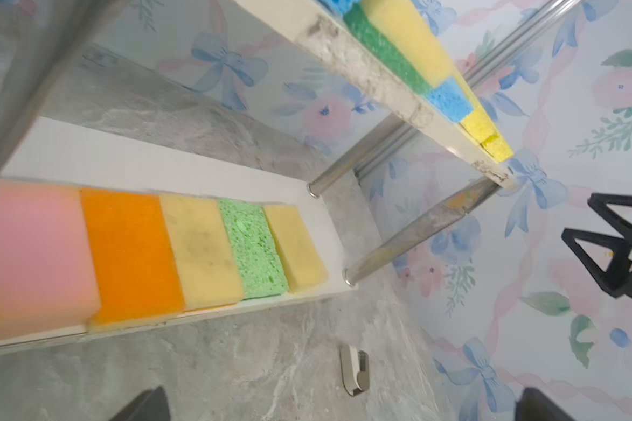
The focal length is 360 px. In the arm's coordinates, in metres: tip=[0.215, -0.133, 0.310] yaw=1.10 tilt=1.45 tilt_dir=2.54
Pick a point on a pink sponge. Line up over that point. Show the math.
Pink sponge: pixel (27, 287)
Going straight down, the gripper lands: below the picture
Gap right in the picture ≈ -0.081 m
Gap up in the picture ≈ 0.109 m
Picture right, in the arm's axes = (cos(yaw), sin(yaw)) = (cos(1.10), sin(1.10)) = (0.454, 0.891)
Picture up, in the arm's axes = (-sin(yaw), cos(yaw)) = (-0.891, 0.454)
Move = gap right × picture right + gap up × picture up = -0.081 × (0.454, 0.891) + 0.109 × (-0.891, 0.454) = (-0.134, -0.023) m
Target = tip + move = (0.215, -0.133) + (-0.134, -0.023) = (0.081, -0.156) m
Length of the move = √((-0.134)² + (-0.023)²) = 0.136 m
Lined up to begin with (within 0.02 m)? 0.136 ≥ 0.02, so no
